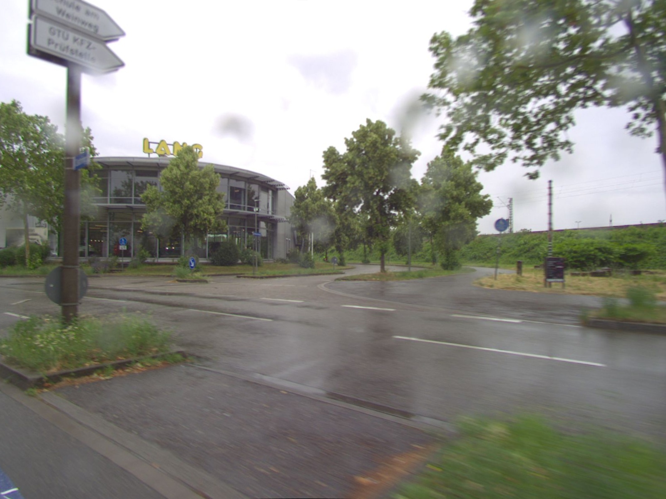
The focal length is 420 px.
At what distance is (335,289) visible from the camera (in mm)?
16017

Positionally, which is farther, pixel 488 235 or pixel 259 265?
pixel 488 235

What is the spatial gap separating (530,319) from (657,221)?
5586cm

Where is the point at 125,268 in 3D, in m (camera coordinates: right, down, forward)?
(-17.72, 1.61, 34.27)

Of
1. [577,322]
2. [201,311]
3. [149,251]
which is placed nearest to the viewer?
[577,322]

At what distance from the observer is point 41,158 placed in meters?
25.7

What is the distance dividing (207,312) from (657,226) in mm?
58927

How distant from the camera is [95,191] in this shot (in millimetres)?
27846

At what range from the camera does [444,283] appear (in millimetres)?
18451

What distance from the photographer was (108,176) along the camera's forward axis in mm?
38419

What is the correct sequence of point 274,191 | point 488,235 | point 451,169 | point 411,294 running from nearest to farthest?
1. point 411,294
2. point 451,169
3. point 274,191
4. point 488,235

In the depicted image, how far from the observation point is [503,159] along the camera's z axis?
1483 cm

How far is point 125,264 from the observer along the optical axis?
34.9 metres

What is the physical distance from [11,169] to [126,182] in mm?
19225

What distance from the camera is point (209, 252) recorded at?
127ft

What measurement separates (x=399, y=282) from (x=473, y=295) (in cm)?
582

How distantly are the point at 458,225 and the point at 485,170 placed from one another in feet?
61.3

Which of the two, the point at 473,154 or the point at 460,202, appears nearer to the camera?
the point at 473,154

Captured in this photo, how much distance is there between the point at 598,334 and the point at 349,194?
49.9 feet

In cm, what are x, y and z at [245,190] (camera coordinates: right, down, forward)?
(-949, -625, 4437)

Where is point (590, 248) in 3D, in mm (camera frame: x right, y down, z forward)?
(20484, -34, 34702)

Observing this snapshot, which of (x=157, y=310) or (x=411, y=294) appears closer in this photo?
(x=157, y=310)

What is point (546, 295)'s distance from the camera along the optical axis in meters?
13.4
